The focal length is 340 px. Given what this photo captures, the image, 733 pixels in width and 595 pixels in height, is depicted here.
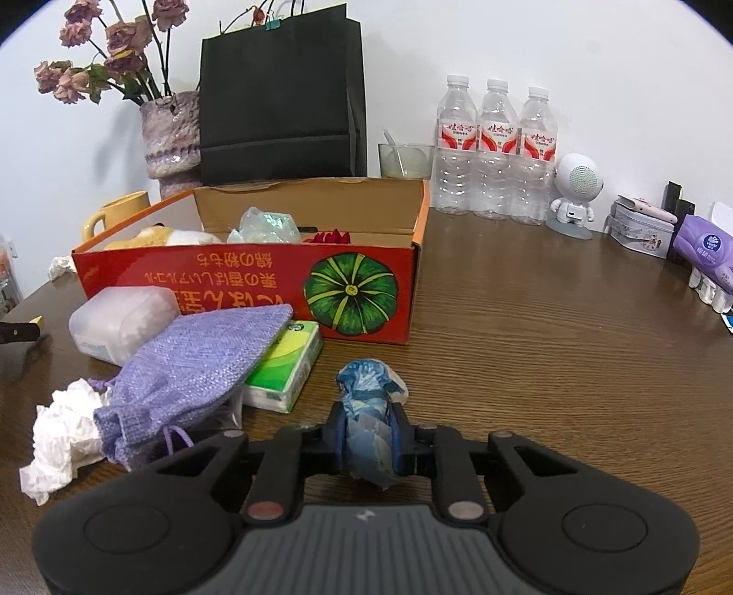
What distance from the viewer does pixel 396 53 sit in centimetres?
40.9

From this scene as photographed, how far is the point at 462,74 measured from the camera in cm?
41.0

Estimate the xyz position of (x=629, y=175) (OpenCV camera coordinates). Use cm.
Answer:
(46.2, -27.3, 42.3)

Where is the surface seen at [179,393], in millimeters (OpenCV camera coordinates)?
(-90, 30, 143)

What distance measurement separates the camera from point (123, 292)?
22.2 cm

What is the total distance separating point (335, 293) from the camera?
0.210 m

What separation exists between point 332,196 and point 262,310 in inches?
9.27

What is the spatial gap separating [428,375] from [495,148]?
0.396 meters

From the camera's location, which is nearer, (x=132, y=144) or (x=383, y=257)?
(x=383, y=257)

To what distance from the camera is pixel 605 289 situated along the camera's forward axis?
0.306 meters

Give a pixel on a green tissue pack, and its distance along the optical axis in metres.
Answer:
(287,366), 0.183 metres

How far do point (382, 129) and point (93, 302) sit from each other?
48.3 cm

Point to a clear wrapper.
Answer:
(264, 227)

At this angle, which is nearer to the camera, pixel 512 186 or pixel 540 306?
pixel 540 306

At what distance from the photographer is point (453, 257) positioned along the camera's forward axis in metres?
0.358

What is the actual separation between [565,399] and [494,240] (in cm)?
28.2

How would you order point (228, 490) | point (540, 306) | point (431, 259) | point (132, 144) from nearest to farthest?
point (228, 490), point (540, 306), point (431, 259), point (132, 144)

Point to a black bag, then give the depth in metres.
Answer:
[282, 92], 0.381 metres

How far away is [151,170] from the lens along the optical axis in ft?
1.504

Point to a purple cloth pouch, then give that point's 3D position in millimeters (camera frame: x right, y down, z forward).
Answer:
[193, 362], at (-93, 17, 164)

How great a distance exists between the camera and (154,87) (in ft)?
1.216
